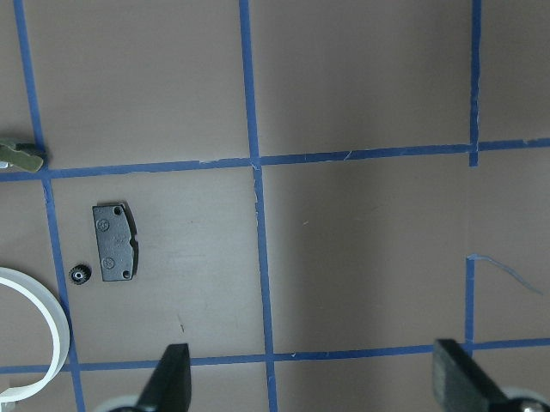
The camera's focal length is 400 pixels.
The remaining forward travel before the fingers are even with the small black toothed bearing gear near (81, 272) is 29.4 cm.
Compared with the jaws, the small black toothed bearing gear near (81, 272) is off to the left.
